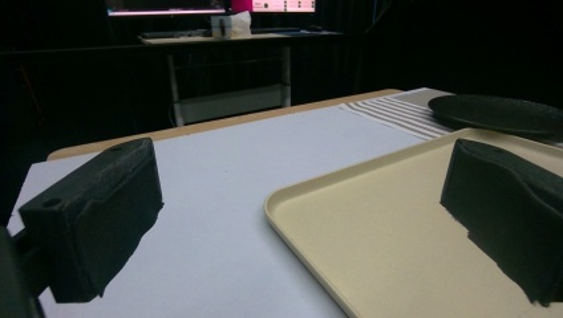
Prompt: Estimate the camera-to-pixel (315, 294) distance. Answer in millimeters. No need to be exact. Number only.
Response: 194

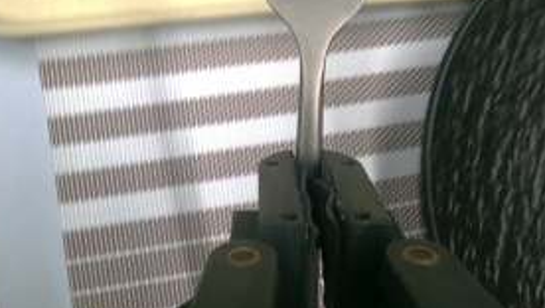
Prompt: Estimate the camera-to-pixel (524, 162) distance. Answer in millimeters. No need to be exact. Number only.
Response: 180

